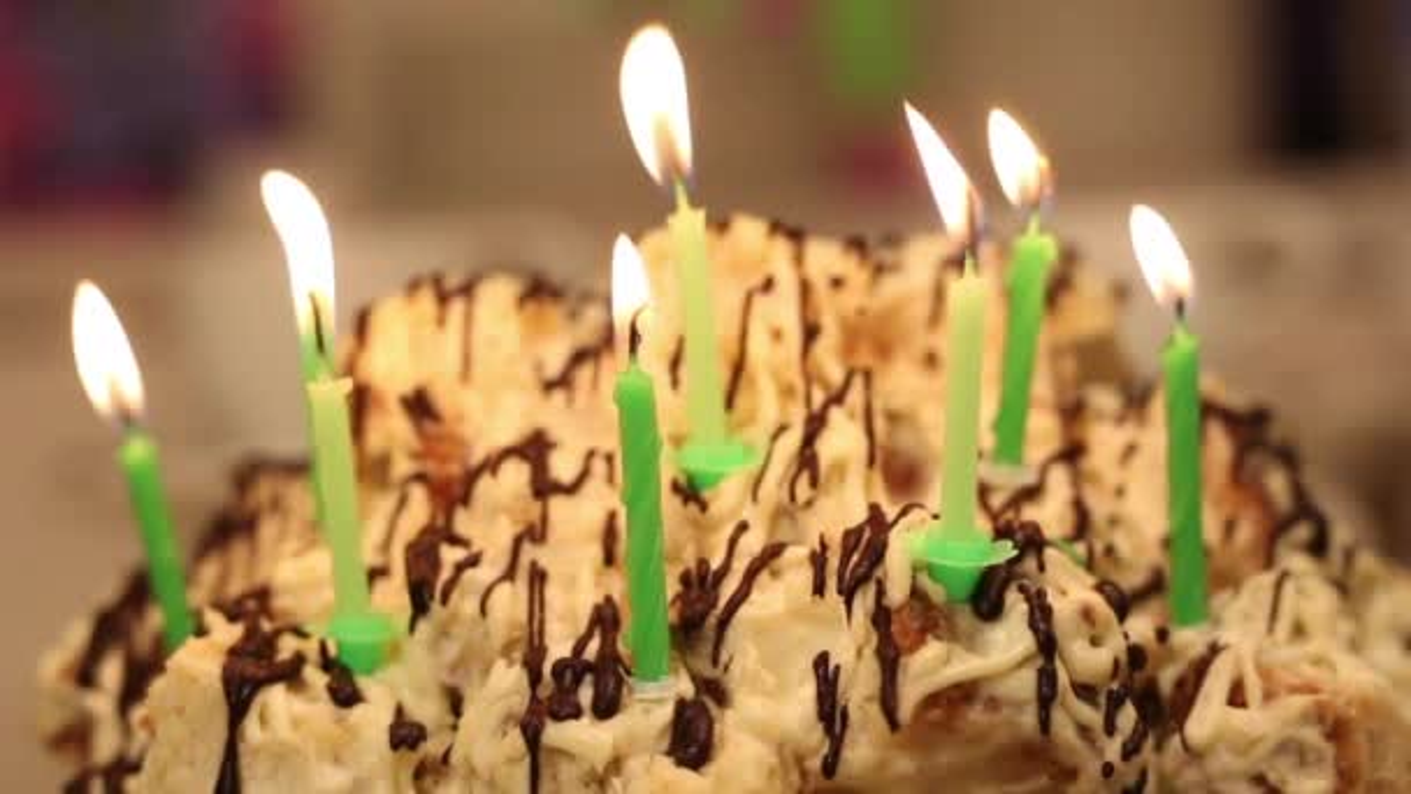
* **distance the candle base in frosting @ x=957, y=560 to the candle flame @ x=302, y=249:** 4.1 inches
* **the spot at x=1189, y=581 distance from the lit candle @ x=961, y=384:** 2.5 inches
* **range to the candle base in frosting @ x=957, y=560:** 17.6 inches
